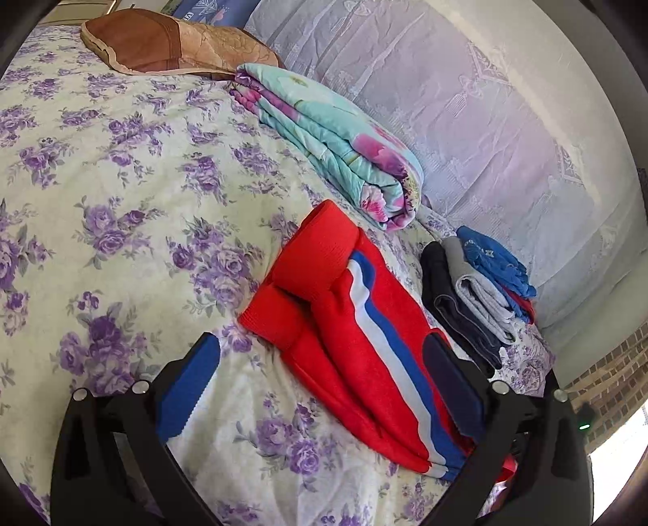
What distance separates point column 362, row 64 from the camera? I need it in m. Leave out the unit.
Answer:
0.584
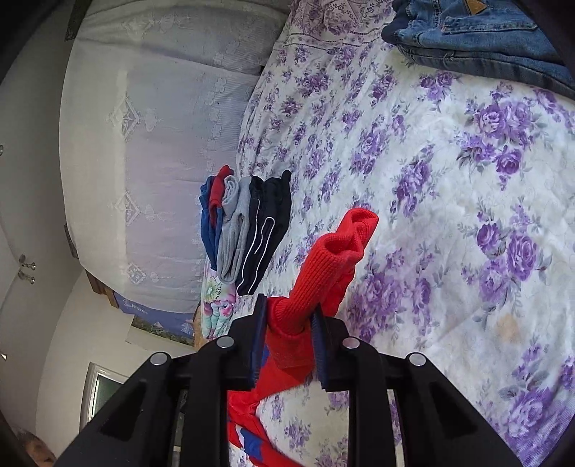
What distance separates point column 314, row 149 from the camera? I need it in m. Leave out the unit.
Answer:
0.389
